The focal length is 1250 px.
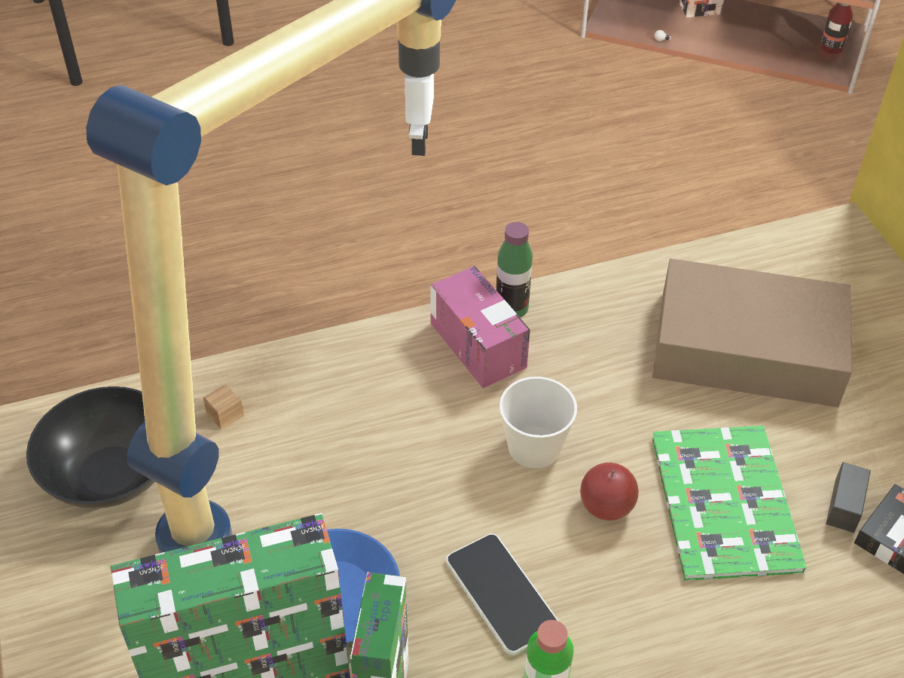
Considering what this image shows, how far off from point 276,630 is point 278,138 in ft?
6.208

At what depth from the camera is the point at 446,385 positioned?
158.8cm

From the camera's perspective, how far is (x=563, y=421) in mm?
1505

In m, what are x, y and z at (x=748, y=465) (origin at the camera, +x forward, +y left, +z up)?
(1.496, -0.354, -0.151)

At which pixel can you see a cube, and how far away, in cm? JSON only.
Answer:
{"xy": [223, 406], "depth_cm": 152.0}

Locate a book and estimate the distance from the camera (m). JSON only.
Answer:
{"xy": [727, 503], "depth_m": 1.459}

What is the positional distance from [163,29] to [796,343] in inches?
83.30

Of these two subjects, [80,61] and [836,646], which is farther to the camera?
[80,61]

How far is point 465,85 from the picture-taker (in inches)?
118.15

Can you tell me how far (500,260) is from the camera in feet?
5.243

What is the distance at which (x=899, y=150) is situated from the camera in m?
1.689

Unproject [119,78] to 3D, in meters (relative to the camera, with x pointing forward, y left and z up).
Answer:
(3.006, 0.797, 0.624)

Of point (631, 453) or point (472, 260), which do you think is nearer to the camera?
point (631, 453)

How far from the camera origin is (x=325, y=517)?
1455 mm

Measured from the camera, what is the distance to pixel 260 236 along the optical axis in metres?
2.651

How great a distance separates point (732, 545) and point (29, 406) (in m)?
0.868

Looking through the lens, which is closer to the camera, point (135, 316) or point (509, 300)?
point (135, 316)

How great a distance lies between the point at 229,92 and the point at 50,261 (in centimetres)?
163.2

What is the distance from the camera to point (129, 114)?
40.07 inches
